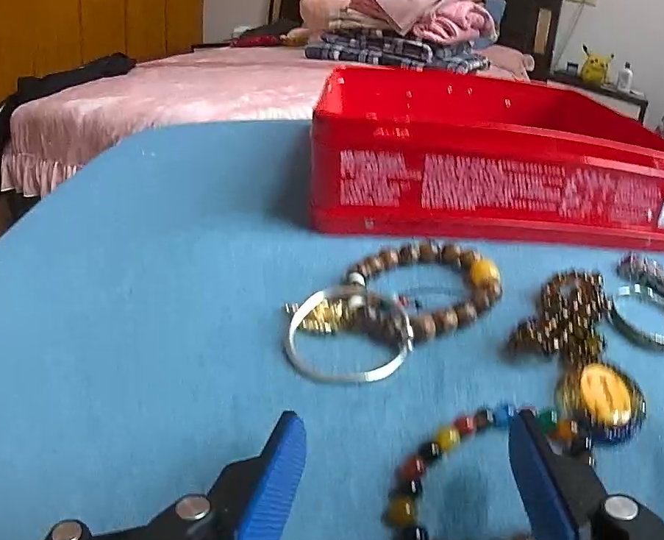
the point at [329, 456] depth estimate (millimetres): 129
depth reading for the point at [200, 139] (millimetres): 435
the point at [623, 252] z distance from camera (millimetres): 235
